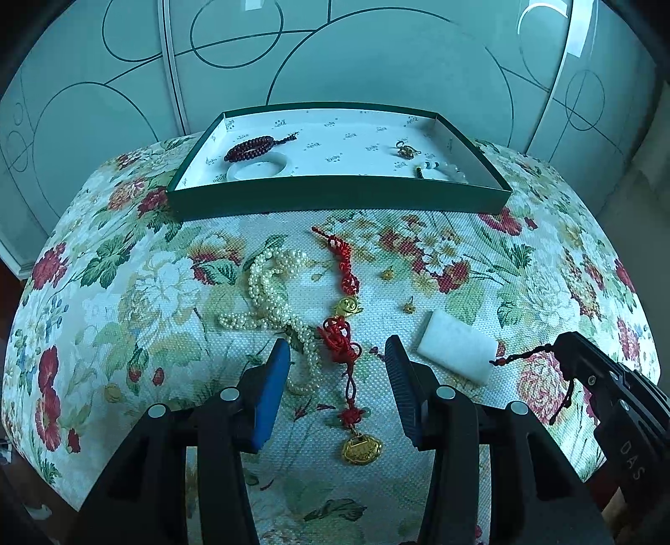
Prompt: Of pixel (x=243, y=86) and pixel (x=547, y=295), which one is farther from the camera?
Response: Pixel (x=243, y=86)

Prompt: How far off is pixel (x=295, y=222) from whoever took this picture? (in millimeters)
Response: Roughly 209 mm

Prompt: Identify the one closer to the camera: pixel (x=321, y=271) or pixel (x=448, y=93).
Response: Pixel (x=321, y=271)

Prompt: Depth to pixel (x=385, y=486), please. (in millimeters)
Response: Roughly 104 mm

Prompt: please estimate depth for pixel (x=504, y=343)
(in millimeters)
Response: Roughly 155 mm

